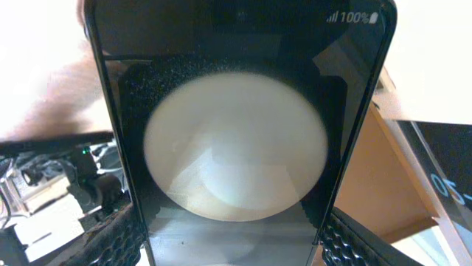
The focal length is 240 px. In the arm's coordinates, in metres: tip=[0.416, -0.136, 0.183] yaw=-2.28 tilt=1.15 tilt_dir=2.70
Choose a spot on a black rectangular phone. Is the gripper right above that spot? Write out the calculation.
Black rectangular phone: at (240, 77)
Spot straight below the gripper: (233, 218)
Offset right in the image ≈ 0.025 m
Offset up in the image ≈ 0.035 m
Image right, in the arm's axes = (cos(yaw), sin(yaw)) = (cos(-2.28), sin(-2.28)) = (-0.651, -0.759)
Image up, in the arm's axes = (-sin(yaw), cos(yaw)) = (0.759, -0.651)
Move = offset right × image right + offset up × image up = 0.025 × (-0.651, -0.759) + 0.035 × (0.759, -0.651) = (0.010, -0.042) m
Target = tip + move = (0.416, -0.136) + (0.010, -0.042) = (0.426, -0.178) m
Distance to move = √(0.010² + (-0.042)²) = 0.043 m
Lined up (within 0.02 m)? 0.043 ≥ 0.02, so no
